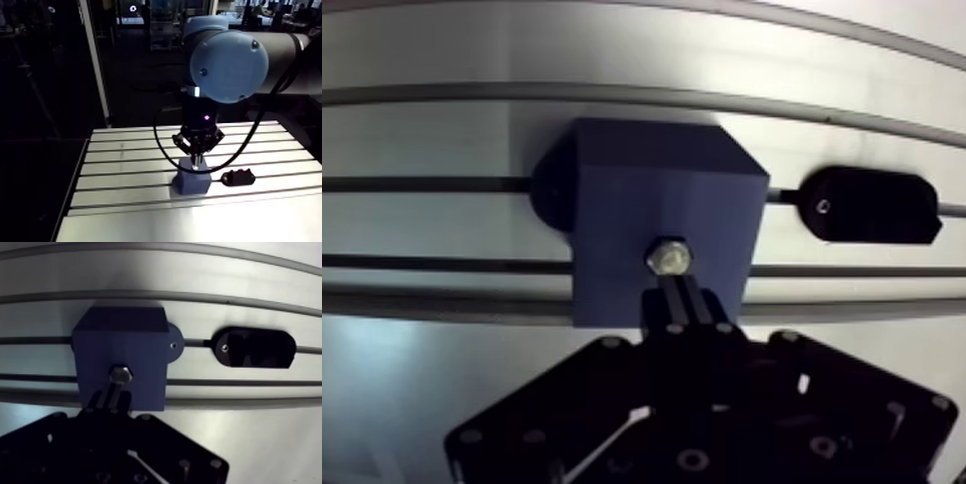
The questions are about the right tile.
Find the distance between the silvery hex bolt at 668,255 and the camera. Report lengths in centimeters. 20 cm.
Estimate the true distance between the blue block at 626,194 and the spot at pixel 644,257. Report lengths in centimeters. 3 cm.
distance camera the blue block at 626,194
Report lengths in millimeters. 185 mm.
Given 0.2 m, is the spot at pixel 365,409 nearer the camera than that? No.
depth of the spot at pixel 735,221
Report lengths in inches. 8 in.
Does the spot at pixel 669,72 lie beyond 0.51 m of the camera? No.
